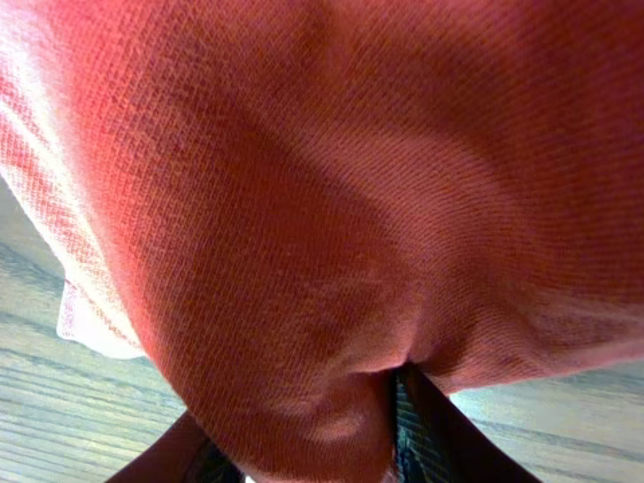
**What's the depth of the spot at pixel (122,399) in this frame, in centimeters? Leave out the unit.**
12.2

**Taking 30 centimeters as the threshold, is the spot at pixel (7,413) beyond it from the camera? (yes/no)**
no

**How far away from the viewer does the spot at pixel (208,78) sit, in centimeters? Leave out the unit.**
6.1

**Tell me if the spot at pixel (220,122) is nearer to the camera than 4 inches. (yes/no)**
yes

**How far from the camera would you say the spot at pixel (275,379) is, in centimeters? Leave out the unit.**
7.4

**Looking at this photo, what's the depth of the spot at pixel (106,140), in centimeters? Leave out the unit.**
6.5

